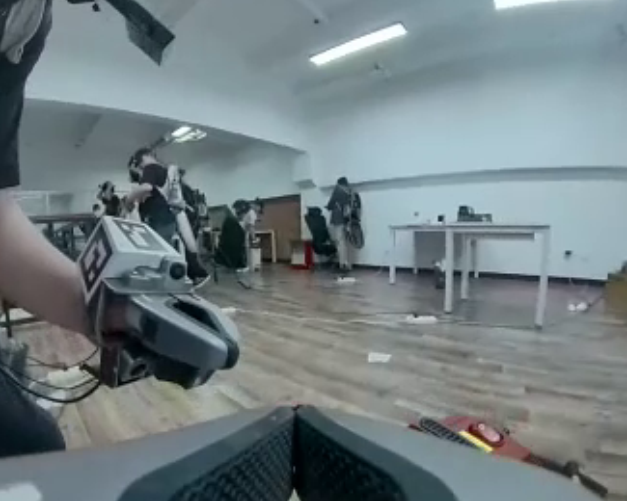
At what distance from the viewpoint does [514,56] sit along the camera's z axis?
315.0 cm

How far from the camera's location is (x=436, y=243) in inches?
165.30

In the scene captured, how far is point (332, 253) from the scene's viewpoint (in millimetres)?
4953

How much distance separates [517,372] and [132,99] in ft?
14.366

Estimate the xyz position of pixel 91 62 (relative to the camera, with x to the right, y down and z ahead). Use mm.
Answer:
(-2413, -2134, 2428)

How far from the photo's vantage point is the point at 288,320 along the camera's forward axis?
2805mm

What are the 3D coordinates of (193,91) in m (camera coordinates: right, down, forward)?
(-1.631, -2.235, 3.613)

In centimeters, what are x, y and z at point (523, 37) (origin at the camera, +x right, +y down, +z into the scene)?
(270.0, -273.9, 284.6)

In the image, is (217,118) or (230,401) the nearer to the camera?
(230,401)

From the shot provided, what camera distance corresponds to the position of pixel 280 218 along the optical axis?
5862mm

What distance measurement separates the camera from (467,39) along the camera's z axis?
3.206 metres

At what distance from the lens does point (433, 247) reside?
425.6 cm

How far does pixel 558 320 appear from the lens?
2103 mm

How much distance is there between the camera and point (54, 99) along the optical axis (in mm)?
2160

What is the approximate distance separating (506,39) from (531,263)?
2.944m

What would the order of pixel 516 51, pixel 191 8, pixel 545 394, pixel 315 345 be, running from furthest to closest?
pixel 516 51, pixel 191 8, pixel 315 345, pixel 545 394

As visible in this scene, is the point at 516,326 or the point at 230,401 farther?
the point at 516,326

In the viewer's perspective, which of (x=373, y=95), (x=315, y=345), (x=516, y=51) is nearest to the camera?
(x=315, y=345)

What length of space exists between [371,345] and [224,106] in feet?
12.870

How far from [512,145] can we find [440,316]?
8.588 feet

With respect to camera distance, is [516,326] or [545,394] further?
[516,326]

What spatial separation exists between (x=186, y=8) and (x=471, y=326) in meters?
4.239

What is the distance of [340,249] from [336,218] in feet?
1.701
